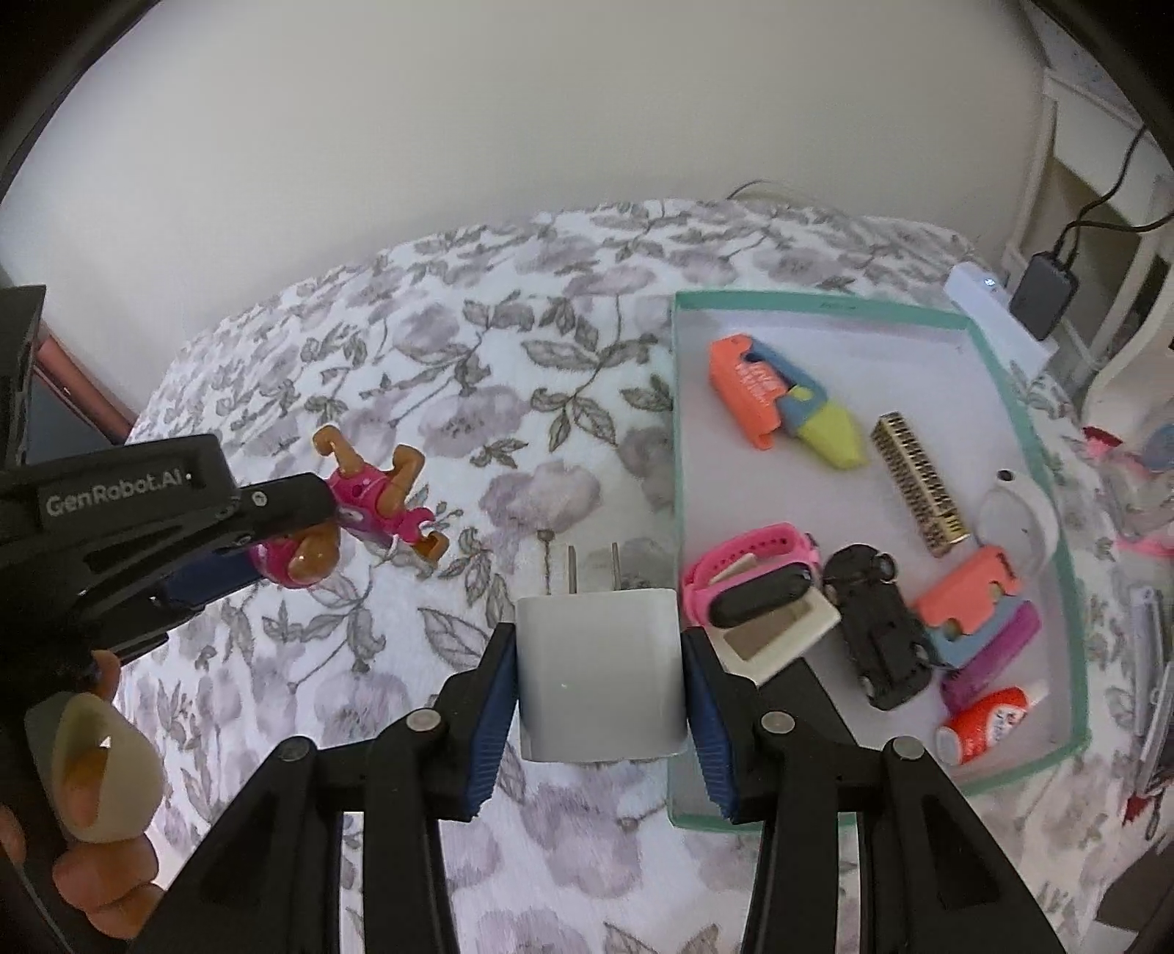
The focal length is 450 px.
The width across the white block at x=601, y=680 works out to 0.041 m.
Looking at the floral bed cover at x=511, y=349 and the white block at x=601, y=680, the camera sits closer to the white block.
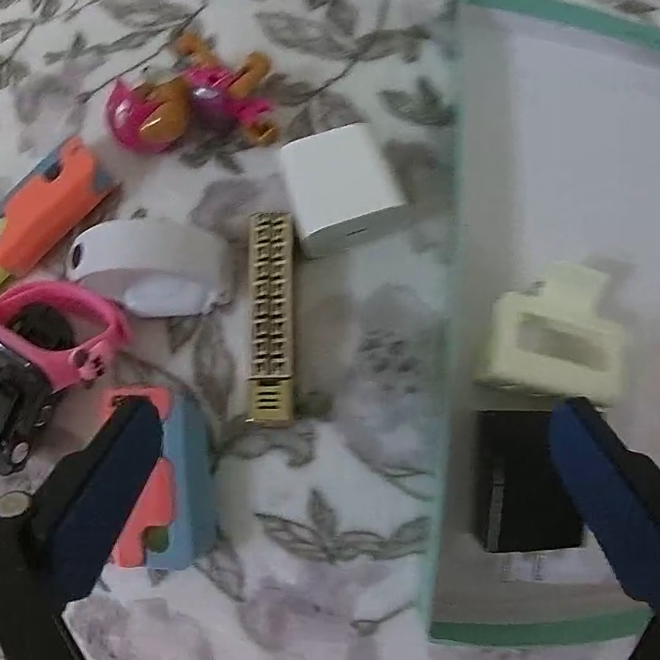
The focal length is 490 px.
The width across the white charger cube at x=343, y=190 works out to 0.041 m.
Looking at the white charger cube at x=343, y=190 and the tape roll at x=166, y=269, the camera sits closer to the tape roll.
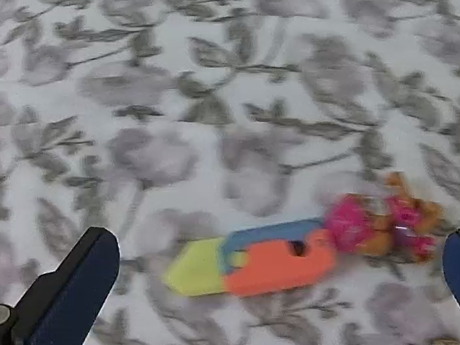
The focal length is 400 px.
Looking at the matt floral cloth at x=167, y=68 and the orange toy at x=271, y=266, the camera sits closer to the orange toy.
